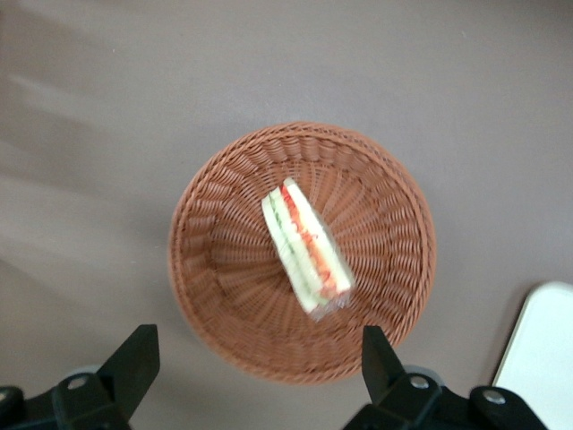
Wider than 29 mm? I mean the sandwich.
(A) No (B) Yes
B
How much is the distance from the sandwich at (306, 250) to the cream tray at (546, 350)?
(A) 585 mm (B) 931 mm (C) 367 mm (D) 231 mm
C
how far away is the sandwich from the camera in this shot
(A) 333 mm (B) 223 mm
A
